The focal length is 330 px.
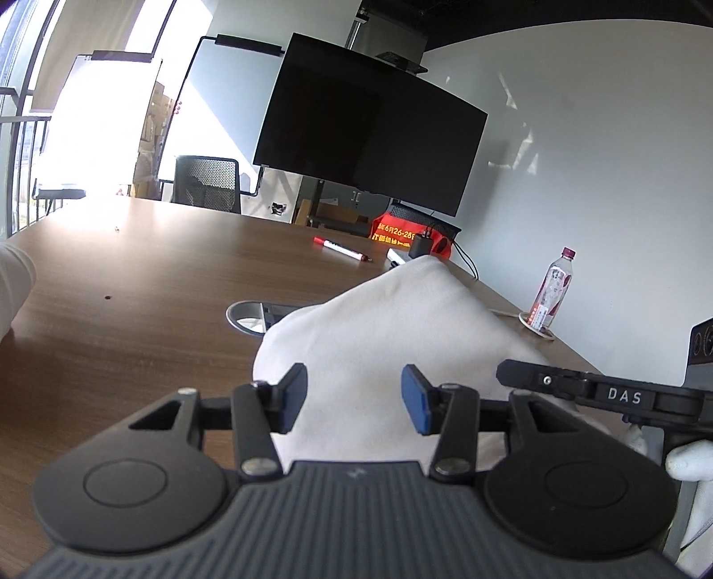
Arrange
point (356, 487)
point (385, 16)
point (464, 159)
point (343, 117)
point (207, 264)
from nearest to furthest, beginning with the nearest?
point (356, 487) < point (207, 264) < point (343, 117) < point (464, 159) < point (385, 16)

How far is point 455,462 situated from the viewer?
6.0cm

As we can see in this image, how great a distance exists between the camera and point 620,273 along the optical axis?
1.385 m

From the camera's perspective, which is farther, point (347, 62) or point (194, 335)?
point (347, 62)

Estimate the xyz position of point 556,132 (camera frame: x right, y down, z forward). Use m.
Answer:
(1.377, -1.103, 1.794)

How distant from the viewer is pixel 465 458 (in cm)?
6.1

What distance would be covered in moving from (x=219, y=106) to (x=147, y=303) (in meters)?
1.629

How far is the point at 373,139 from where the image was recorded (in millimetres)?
1751

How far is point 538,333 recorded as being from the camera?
26.43 inches

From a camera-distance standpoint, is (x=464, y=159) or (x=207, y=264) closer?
(x=207, y=264)

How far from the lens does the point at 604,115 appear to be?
1.402 m

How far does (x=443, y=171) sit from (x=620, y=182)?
1146mm

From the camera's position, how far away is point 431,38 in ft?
10.793

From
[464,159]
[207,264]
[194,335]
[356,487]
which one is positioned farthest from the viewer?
[464,159]

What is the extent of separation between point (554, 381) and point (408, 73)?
197.0 centimetres

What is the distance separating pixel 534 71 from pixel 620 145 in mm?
1077

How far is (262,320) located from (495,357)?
30.0cm

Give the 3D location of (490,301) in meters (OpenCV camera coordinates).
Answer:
(0.346, 0.025, 0.813)

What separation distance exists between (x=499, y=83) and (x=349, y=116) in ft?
5.529

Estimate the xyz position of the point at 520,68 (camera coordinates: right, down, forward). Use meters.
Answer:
(1.359, -1.870, 2.048)

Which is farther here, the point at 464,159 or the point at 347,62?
the point at 464,159

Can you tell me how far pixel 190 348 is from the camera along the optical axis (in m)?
0.312

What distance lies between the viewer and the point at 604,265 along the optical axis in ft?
4.895
